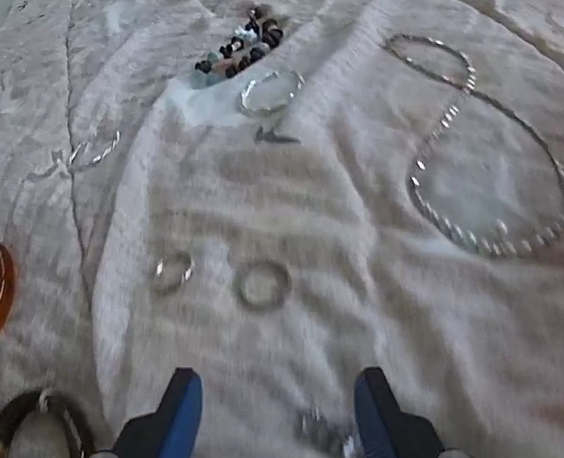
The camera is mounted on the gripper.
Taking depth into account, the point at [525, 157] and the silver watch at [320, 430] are 5.6 in apart.
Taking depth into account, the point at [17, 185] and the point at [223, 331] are 7.6 in apart.
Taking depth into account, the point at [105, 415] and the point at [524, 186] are 7.6 in apart.
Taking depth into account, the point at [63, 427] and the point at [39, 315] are 2.4 in apart.
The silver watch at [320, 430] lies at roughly 5.2 in from the camera.
